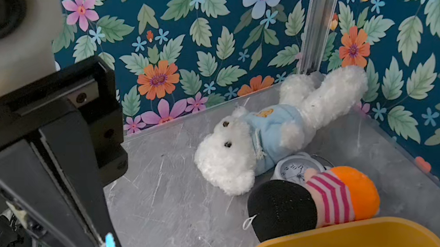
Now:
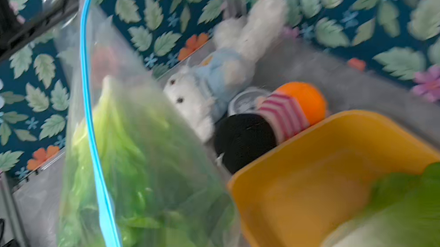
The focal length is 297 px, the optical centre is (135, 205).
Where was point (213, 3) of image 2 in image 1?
[289, 50]
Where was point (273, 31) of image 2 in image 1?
[344, 105]
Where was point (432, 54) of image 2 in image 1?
out of view
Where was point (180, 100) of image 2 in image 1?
[227, 144]
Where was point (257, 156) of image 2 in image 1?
[291, 232]
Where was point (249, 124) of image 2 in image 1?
[292, 196]
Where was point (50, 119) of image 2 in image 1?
hidden
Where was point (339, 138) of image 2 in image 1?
[383, 241]
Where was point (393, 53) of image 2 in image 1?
out of view
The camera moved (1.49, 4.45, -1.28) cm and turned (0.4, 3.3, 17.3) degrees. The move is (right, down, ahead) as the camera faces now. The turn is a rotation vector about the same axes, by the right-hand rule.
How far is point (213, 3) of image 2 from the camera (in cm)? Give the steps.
Match in image 1: (289, 50)
Lens distortion: small, but non-square pixels can throw off triangulation
Depth ≈ 74.2 cm
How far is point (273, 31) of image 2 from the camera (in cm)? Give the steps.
Match in image 1: (344, 105)
Lens distortion: small, but non-square pixels can throw off triangulation
Depth ≈ 52.3 cm
